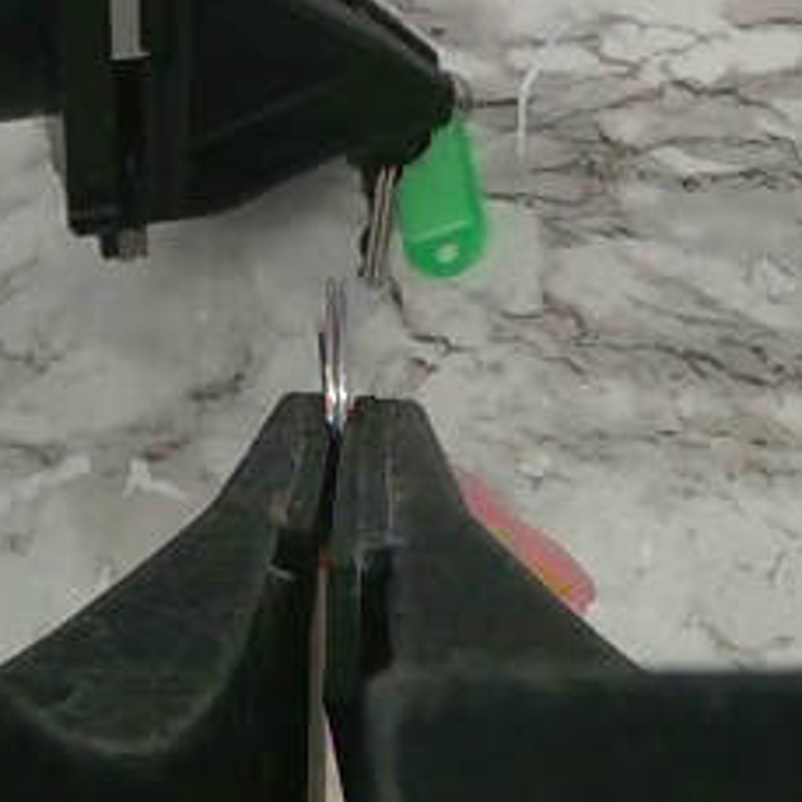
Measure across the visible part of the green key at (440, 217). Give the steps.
Real size: about 3.3 cm
Edge pixels: (426, 152), (454, 275)
Size in pixels = sqrt((454 - 426)^2 + (275 - 152)^2) = 126 px
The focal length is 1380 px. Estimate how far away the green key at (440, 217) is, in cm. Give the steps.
Depth = focal length * real size / size in pixels = 1380 * 3.3 / 126 = 36.1 cm
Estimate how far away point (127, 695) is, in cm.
7.2
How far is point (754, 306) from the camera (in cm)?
31.3
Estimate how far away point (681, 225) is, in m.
0.33
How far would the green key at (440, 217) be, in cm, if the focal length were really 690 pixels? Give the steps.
Depth = focal length * real size / size in pixels = 690 * 3.3 / 126 = 18.1 cm
